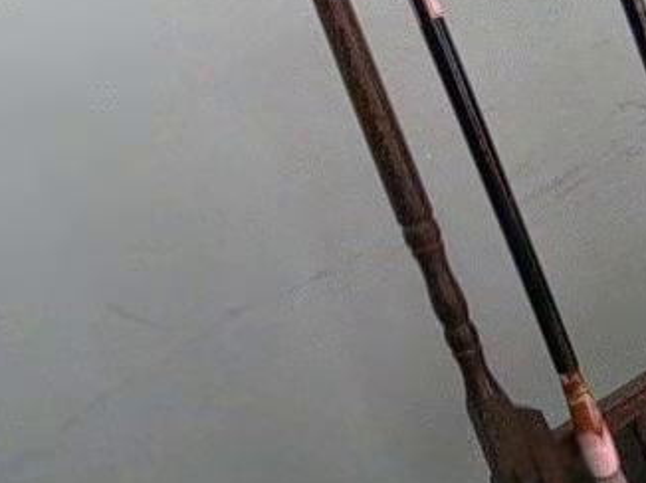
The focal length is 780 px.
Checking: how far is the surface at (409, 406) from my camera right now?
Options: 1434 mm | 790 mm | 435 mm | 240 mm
435 mm
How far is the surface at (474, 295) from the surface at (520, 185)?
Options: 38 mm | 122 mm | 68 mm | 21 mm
68 mm
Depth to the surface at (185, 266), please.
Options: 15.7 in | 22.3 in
15.7 in
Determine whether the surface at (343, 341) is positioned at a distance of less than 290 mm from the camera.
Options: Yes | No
No
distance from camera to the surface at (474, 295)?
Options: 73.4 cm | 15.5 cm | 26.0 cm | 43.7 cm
43.7 cm
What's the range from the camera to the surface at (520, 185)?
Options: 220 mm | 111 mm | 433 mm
433 mm
